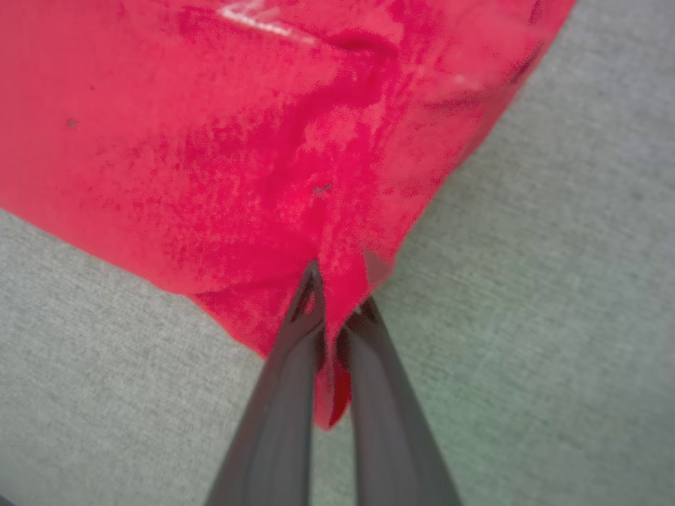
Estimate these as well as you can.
Q1. What's farther from the viewpoint: the spot at (274, 384) or the red hem seen at (217, 140)?
A1. the red hem seen at (217, 140)

Q2. does the spot at (78, 37) exceed 8 inches in distance from the camera
True or false?
A2. false

Q3. Say the depth of the spot at (427, 400).
A3. about 4.0 inches

Q4. please estimate depth for the spot at (363, 91)
A4. about 3.5 inches

Q5. how far the spot at (274, 384) from the red hem seen at (217, 140)
A5. about 2.7 inches

